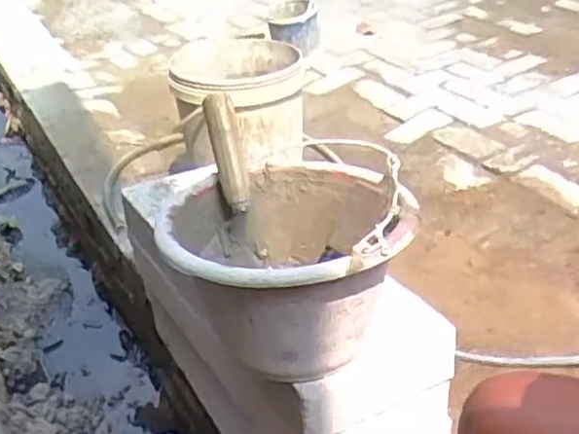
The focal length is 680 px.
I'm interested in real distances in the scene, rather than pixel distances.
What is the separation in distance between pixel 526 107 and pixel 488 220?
0.483 m

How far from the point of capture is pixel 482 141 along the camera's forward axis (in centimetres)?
162.1

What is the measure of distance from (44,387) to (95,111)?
0.825 m

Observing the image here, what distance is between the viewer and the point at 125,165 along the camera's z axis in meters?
1.712

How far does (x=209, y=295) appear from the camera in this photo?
611mm

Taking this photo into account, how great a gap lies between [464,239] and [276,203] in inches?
30.60

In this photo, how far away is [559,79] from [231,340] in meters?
1.519

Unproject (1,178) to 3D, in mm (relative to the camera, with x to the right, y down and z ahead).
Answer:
(-973, -130, 2355)

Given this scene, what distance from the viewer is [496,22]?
2.181 meters

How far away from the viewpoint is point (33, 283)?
1.914 metres

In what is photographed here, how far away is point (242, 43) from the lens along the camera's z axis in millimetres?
1435

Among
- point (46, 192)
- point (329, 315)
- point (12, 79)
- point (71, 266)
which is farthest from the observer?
point (12, 79)

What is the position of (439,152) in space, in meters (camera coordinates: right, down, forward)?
(0.368, -0.159, 1.652)

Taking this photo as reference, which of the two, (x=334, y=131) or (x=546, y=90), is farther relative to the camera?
(x=334, y=131)

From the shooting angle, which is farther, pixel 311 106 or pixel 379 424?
pixel 311 106

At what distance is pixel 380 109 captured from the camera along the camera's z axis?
1.854 metres

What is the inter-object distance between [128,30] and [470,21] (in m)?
1.265

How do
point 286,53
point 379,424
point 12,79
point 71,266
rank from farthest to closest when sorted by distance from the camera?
1. point 12,79
2. point 71,266
3. point 286,53
4. point 379,424

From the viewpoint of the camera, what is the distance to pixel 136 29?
2.590m

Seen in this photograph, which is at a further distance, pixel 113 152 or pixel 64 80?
pixel 64 80

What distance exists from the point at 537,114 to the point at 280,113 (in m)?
0.755

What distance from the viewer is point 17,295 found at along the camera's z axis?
186.4 cm

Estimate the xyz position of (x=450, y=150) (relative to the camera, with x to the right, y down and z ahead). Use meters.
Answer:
(0.395, -0.164, 1.655)
